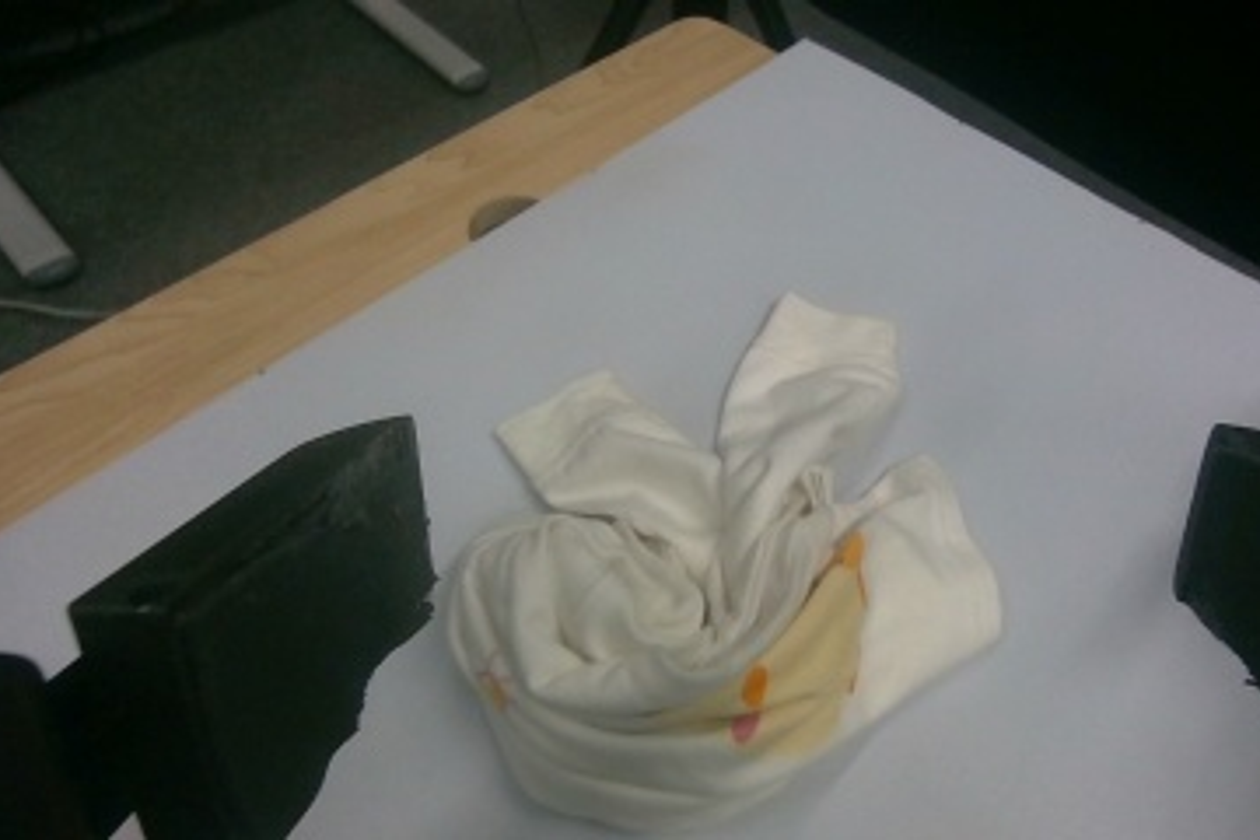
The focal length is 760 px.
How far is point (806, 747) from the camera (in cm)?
24.1
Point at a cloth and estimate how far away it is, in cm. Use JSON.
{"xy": [698, 621], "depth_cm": 24.5}
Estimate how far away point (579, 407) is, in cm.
33.4
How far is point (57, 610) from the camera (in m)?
0.269
